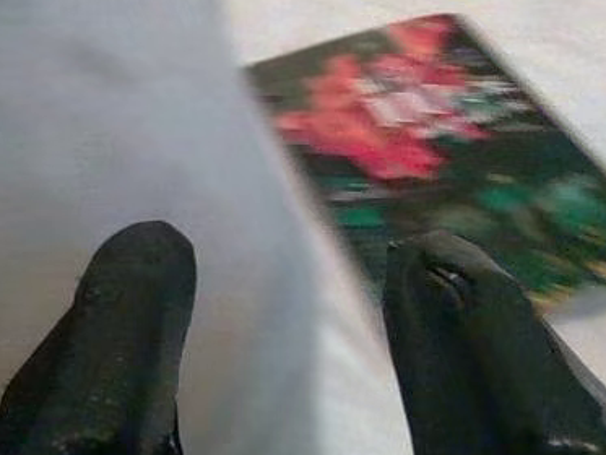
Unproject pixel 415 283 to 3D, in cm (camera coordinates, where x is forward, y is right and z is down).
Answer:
(8.9, 1.5, 0.7)

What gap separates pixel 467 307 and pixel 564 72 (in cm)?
42.1

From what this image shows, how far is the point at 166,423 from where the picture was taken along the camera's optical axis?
0.074 metres

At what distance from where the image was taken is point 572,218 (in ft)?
1.161

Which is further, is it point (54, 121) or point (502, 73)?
point (502, 73)

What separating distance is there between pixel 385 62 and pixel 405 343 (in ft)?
1.161

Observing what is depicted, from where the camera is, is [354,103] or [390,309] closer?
[390,309]

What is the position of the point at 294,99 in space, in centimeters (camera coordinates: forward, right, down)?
(39.9, -0.6, -7.7)

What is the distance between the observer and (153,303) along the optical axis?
76 millimetres

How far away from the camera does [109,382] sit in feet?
0.210

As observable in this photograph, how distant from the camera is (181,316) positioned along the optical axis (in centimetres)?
8.6

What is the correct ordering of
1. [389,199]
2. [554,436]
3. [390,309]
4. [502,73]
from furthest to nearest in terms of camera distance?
1. [502,73]
2. [389,199]
3. [390,309]
4. [554,436]

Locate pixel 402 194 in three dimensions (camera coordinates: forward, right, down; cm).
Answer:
(35.4, 5.1, -1.8)

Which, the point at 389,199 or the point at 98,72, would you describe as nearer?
the point at 98,72

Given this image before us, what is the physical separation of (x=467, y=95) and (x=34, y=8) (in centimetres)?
30.6

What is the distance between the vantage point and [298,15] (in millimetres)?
472

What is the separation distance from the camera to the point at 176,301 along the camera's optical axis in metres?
0.083

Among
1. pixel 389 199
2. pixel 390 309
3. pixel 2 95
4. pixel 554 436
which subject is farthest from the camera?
pixel 389 199

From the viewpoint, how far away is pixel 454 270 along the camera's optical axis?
0.084 metres

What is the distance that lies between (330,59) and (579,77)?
166 mm

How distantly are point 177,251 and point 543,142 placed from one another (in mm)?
336

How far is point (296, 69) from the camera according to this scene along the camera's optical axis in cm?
41.9

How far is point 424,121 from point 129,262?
32.8cm
